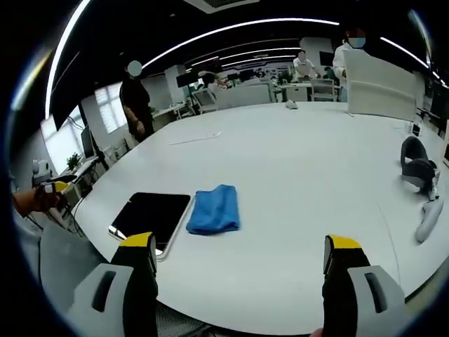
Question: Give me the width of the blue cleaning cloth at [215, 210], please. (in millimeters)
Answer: 87 millimetres

